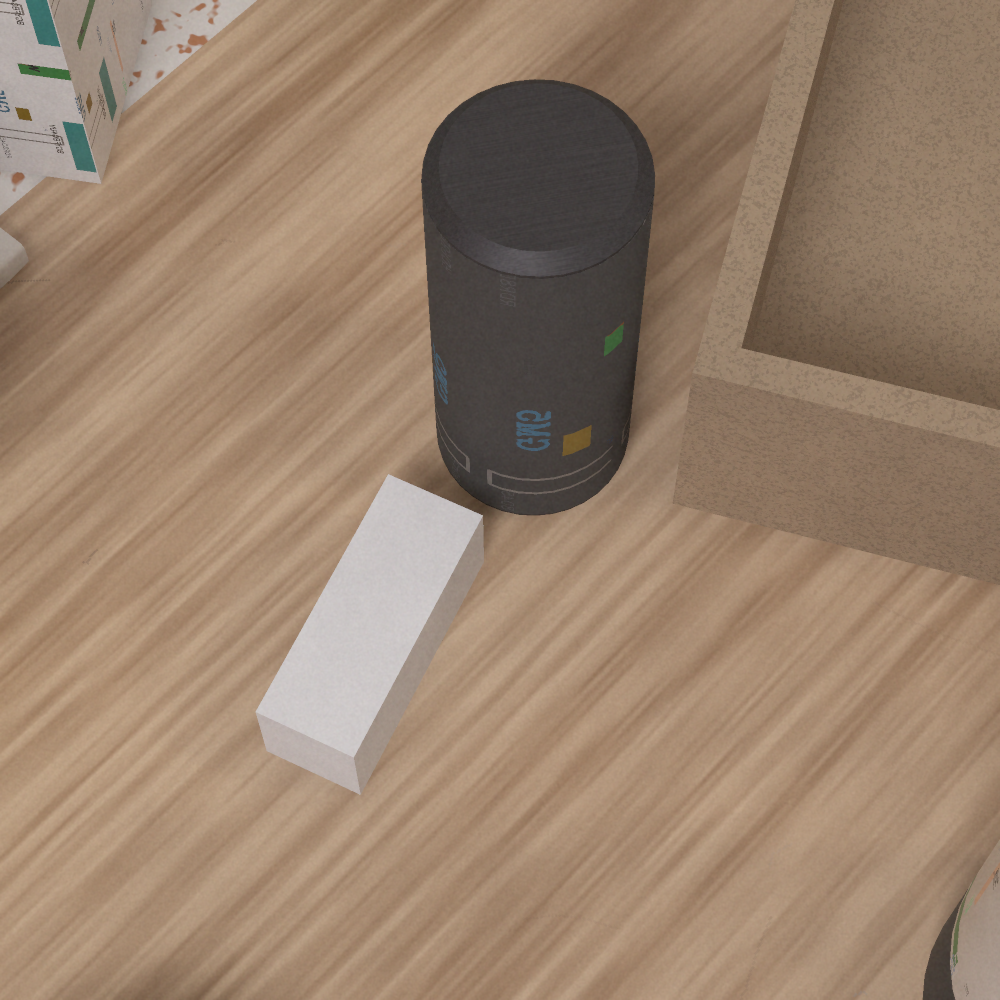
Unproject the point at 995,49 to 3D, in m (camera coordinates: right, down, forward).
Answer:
(0.149, -0.135, 0.693)

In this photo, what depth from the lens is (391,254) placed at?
666mm

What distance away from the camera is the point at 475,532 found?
0.60 meters

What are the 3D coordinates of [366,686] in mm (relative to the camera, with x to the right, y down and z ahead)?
(-33, 47, 578)

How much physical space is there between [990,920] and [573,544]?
0.18 meters

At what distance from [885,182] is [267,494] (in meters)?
0.20

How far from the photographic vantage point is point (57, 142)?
659 mm

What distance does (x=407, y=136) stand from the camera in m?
0.68

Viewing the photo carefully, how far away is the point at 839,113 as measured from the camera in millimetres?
683

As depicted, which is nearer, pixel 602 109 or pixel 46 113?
pixel 602 109

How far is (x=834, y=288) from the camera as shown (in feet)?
2.16

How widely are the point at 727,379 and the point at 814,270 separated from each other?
10.9cm

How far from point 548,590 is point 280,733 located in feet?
0.28

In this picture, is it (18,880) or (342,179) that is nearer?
(18,880)

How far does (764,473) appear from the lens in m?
0.60

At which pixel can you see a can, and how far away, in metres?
[535,290], 0.517 metres

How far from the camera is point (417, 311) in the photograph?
0.66 metres

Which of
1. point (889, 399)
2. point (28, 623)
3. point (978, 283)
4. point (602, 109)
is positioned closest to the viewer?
point (602, 109)
